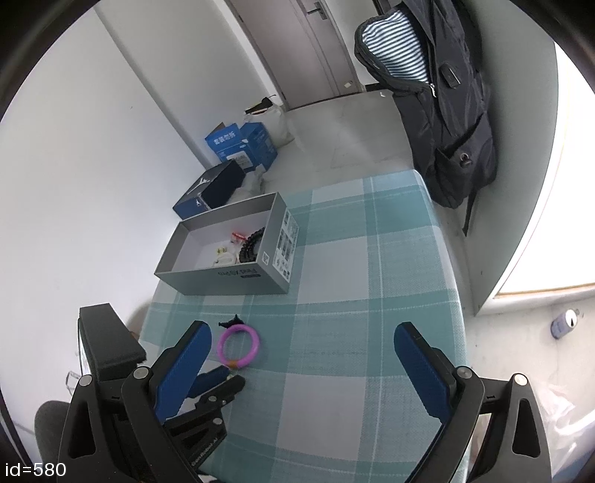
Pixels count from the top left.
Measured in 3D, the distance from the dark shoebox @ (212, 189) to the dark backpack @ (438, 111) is 96.5 cm.
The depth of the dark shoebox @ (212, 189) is 97.7 cm.
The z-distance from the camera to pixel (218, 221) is 30.7 cm.
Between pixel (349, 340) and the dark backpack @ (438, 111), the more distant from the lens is the dark backpack @ (438, 111).
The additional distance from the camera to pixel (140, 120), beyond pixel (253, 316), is 55.1 cm.
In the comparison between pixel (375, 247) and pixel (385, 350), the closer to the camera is pixel (385, 350).
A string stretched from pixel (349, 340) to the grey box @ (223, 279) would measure 14.4 cm.
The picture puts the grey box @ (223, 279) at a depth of 23.8 cm.
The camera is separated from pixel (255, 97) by 172.8 cm.
